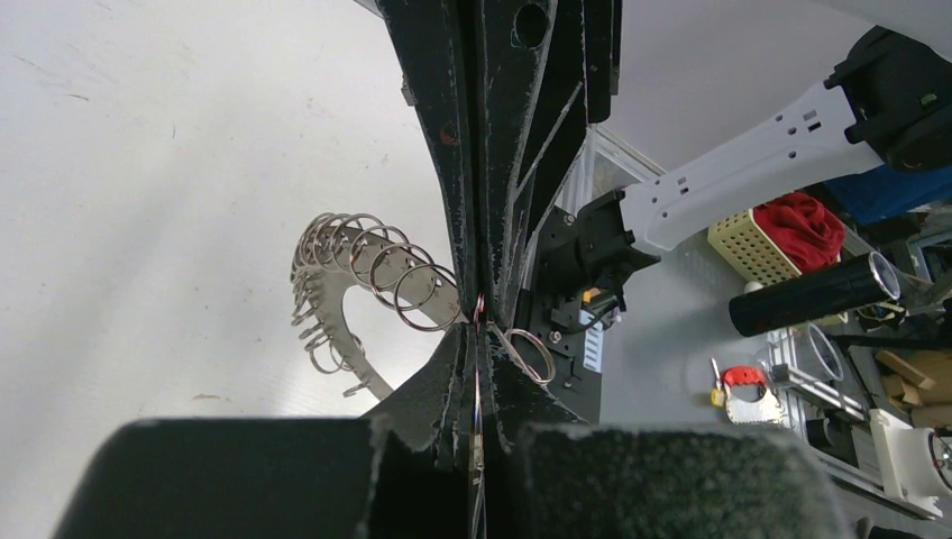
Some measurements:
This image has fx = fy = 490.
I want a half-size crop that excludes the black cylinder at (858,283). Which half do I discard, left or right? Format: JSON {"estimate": "right"}
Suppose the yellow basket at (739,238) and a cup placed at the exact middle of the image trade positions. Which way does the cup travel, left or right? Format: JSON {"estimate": "right"}
